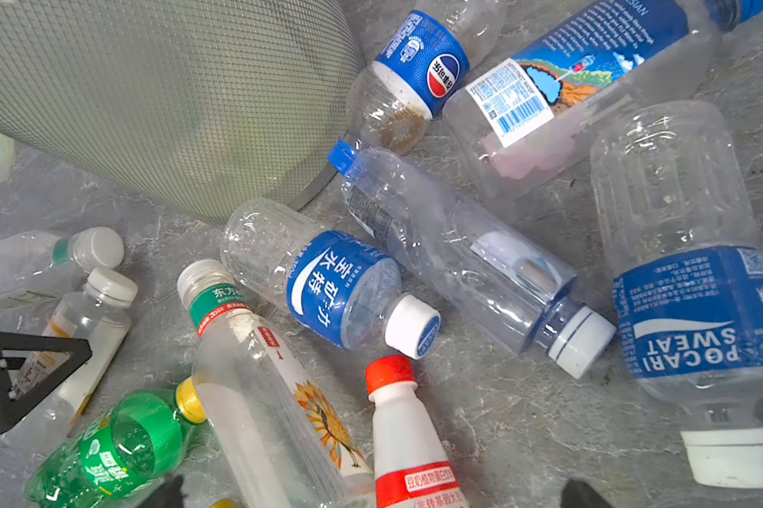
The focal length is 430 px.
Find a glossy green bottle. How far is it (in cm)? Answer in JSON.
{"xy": [135, 443], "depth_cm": 30.1}
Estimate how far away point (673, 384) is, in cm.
18.8
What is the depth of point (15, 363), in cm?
32.2
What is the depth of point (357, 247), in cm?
27.1
